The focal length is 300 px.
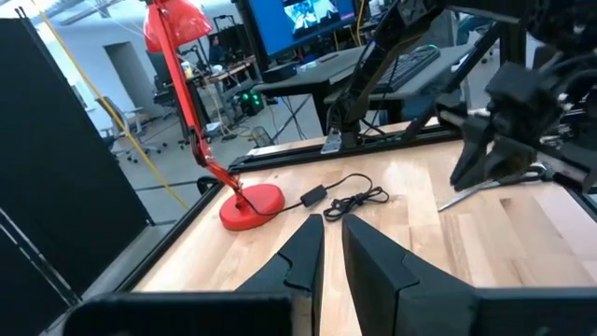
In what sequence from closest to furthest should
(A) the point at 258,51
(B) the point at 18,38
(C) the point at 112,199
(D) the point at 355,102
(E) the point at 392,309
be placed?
(E) the point at 392,309
(D) the point at 355,102
(A) the point at 258,51
(B) the point at 18,38
(C) the point at 112,199

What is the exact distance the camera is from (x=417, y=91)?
92.5cm

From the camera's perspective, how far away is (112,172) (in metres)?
2.48

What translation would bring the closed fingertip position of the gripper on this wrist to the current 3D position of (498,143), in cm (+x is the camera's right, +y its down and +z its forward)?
(20.5, -4.9, 21.7)

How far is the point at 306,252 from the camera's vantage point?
0.07 m

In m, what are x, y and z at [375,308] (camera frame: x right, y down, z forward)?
(0.018, 0.033, 0.072)

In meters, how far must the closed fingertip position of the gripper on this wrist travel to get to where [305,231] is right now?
0.02

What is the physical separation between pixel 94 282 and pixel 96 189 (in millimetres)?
684

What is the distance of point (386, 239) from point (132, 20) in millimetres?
6655

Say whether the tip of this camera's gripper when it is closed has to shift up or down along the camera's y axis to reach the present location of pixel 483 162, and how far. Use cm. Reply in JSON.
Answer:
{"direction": "up", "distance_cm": 2.8}

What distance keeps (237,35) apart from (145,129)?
252.1cm

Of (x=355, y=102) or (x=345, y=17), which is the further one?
(x=345, y=17)

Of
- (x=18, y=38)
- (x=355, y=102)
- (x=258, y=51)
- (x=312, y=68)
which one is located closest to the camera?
(x=355, y=102)

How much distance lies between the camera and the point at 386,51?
0.52 meters

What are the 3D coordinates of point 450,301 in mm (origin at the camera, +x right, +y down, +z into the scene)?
(21, 18, 42)

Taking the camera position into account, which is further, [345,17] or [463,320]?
[345,17]

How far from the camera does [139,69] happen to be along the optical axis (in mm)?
5617

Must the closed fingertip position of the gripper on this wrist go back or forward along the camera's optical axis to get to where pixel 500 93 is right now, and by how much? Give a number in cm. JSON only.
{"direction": "forward", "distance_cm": 19.8}

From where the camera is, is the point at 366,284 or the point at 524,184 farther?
the point at 524,184

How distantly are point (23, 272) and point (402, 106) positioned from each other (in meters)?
2.24

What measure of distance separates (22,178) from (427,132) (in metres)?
2.28

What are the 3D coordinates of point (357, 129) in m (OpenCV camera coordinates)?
(0.145, -0.106, 0.771)

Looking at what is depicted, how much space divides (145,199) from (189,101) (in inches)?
135.50

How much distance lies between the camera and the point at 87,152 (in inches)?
90.42

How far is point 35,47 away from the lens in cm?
207.3

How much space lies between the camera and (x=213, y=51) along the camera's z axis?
5327 mm

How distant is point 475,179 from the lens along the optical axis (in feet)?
1.16
